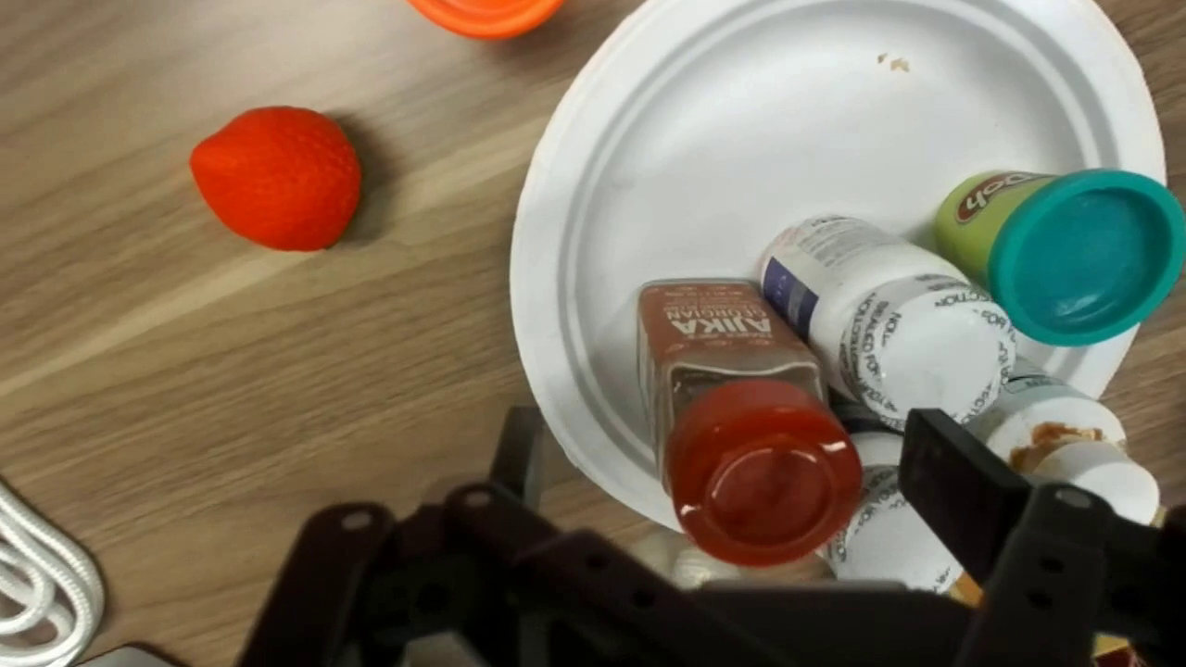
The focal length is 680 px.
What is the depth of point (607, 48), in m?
0.199
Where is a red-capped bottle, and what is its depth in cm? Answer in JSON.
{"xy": [747, 417], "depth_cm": 14.8}
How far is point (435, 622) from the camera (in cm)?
11.4
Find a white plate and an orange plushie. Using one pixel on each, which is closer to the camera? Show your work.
White plate: at (797, 129), depth ≈ 22.8 cm
Orange plushie: at (278, 182), depth ≈ 19.3 cm
Compare the depths: 19.3 < 22.8
Closer to the camera: orange plushie
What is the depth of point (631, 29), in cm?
19.8
